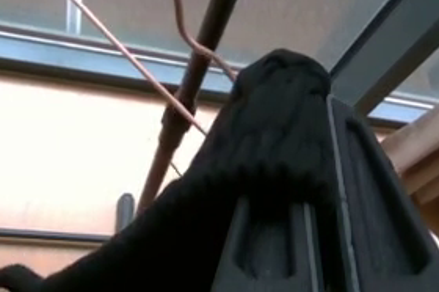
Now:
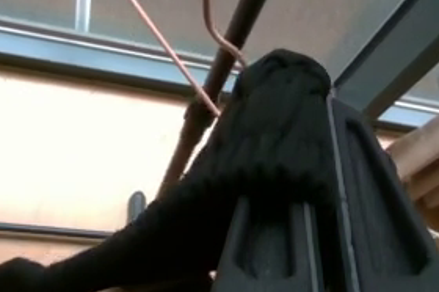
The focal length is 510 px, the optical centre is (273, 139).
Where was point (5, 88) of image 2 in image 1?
out of view
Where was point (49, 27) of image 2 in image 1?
[34, 29]
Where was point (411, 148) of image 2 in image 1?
[402, 144]
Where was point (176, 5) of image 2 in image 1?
[162, 4]
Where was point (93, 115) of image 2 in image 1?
[80, 117]
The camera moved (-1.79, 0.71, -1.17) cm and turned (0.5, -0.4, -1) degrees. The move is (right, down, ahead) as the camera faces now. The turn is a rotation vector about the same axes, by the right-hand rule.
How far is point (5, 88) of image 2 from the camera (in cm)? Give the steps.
Match in image 1: out of view, so can't triangulate
Depth by eye: about 129.0 cm
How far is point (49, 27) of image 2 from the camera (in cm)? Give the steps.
Match in image 1: (34, 29)
Lens distortion: small
Corrected for the turn = (34, 29) rotated by (-0.5, 0.4, 1) degrees = (41, 30)
Shift in x = 41 - 49 = -8 px, too small to triangulate
Depth by eye: about 131.9 cm
